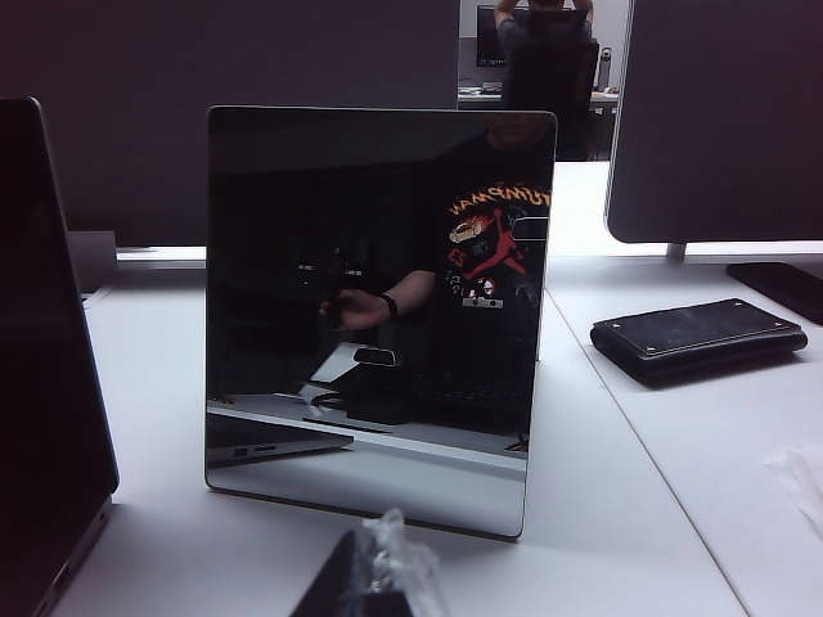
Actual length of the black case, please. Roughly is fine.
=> Taking its longest dimension, the black case measures about 178mm.
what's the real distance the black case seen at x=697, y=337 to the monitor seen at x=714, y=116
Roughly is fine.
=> Measured point to point, the black case and the monitor are 338mm apart.
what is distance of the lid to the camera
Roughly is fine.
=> The depth at the lid is 292mm.
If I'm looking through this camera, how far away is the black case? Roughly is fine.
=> Relative to the camera, the black case sits at a depth of 500mm.
